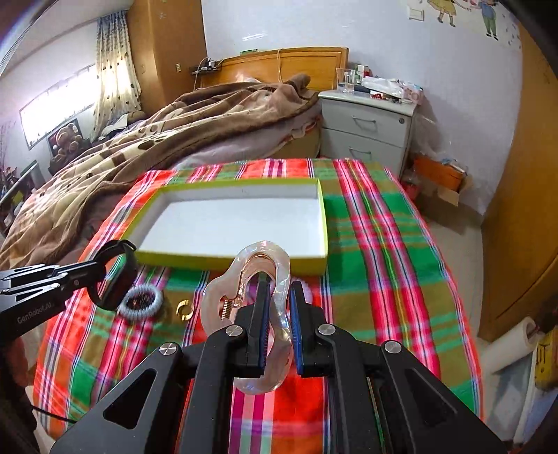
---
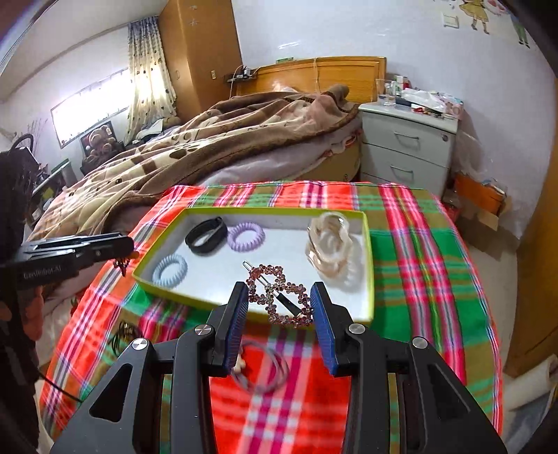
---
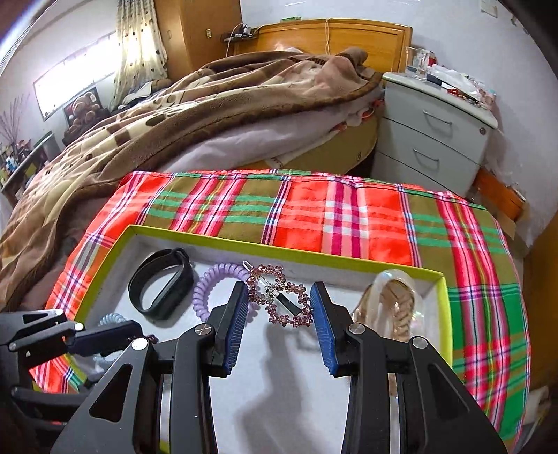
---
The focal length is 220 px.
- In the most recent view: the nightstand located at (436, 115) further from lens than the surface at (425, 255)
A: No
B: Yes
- B
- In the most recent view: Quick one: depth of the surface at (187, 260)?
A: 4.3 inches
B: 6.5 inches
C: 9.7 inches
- B
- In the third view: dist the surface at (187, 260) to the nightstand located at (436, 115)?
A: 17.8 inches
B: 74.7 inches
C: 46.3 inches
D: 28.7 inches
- D
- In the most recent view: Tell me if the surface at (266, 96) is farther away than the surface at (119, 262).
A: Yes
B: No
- A
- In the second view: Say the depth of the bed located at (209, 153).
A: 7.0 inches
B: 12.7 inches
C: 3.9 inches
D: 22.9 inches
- D
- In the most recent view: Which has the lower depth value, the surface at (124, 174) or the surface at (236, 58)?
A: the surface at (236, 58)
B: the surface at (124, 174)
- B
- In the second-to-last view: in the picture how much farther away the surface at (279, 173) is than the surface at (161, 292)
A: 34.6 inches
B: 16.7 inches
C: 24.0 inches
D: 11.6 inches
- B
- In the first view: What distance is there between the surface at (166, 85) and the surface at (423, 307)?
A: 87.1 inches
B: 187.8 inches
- A
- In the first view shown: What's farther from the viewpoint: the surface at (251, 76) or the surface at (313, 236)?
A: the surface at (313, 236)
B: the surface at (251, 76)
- B
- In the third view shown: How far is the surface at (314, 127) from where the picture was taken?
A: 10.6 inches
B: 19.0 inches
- B
